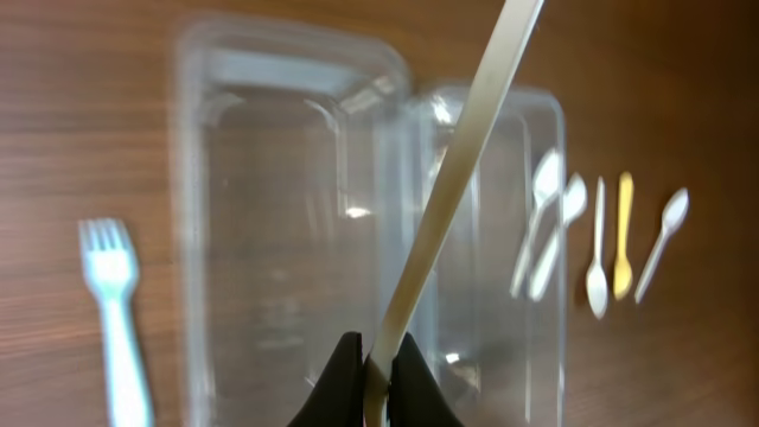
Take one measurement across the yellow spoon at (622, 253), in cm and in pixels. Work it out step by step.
Actual span ≈ 16.5 cm
Edge pixels: (622, 298), (624, 172)
Span in the image = √((624 - 622)² + (298 - 172)²) = 126 px
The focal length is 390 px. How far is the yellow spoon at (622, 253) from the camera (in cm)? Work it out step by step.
Depth = focal length × actual span / span in the image = 390 × 16.5 / 126 = 51.1 cm
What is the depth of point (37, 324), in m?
0.25
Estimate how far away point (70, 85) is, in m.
0.25
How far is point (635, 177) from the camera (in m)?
0.51
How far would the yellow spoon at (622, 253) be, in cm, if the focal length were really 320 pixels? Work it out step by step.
Depth = focal length × actual span / span in the image = 320 × 16.5 / 126 = 41.9 cm
